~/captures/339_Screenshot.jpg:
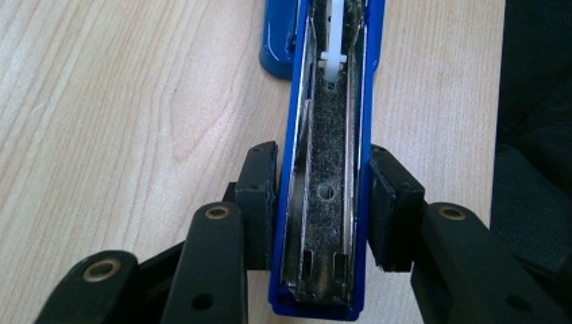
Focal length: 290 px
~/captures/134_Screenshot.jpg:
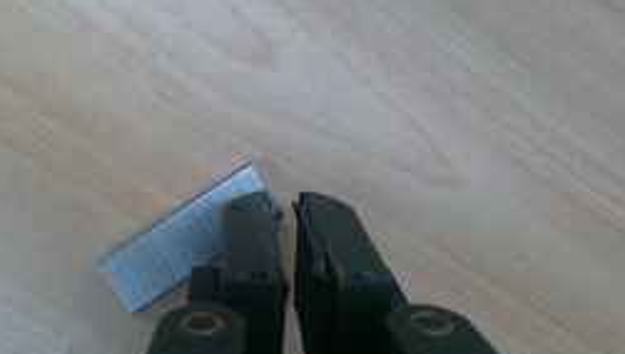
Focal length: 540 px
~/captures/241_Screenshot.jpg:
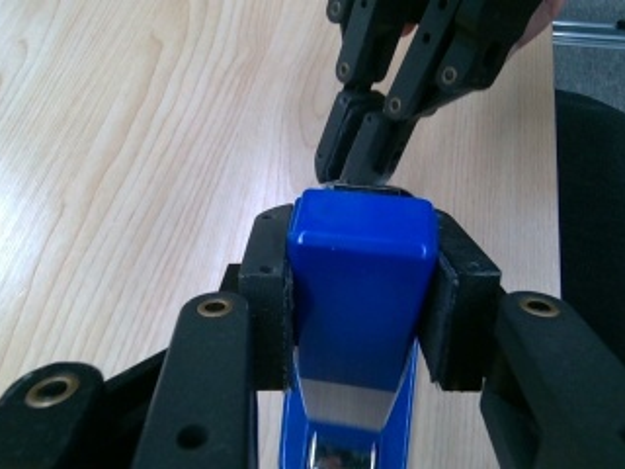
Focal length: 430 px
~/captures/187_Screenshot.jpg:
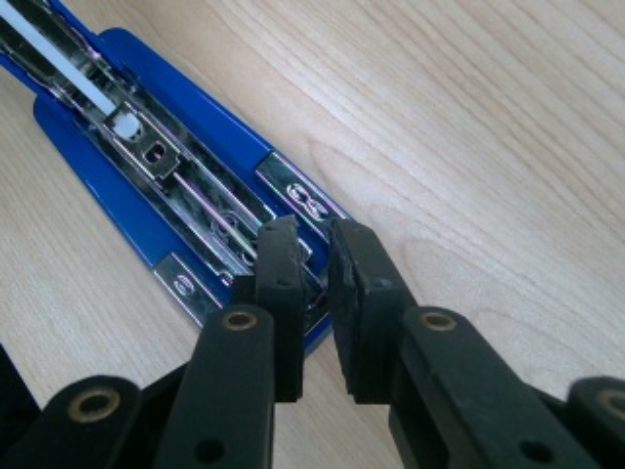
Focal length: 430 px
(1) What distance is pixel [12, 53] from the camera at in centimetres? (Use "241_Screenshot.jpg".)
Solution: 29.0 centimeters
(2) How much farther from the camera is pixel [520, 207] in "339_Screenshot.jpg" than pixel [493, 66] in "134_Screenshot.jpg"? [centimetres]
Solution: 5.3 centimeters
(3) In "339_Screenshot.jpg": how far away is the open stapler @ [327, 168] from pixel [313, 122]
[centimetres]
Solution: 1.4 centimeters
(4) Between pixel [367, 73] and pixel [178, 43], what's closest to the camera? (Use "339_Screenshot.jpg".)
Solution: pixel [367, 73]
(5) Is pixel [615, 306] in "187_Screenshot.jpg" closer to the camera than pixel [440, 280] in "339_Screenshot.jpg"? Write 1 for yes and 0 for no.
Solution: 0
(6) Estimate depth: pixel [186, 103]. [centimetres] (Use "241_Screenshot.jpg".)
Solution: 25.8 centimeters
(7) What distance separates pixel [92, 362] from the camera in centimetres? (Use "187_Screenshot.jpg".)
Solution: 13.6 centimeters
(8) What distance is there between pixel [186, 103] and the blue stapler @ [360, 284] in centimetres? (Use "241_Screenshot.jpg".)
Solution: 22.2 centimeters
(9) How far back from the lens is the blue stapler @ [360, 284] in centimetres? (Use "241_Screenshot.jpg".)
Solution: 7.3 centimeters
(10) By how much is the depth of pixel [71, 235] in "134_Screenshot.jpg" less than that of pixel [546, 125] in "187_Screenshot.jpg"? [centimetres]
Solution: 3.8 centimeters
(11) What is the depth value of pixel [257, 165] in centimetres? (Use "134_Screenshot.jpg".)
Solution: 11.5 centimeters
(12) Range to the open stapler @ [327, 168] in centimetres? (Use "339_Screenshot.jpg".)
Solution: 8.1 centimeters
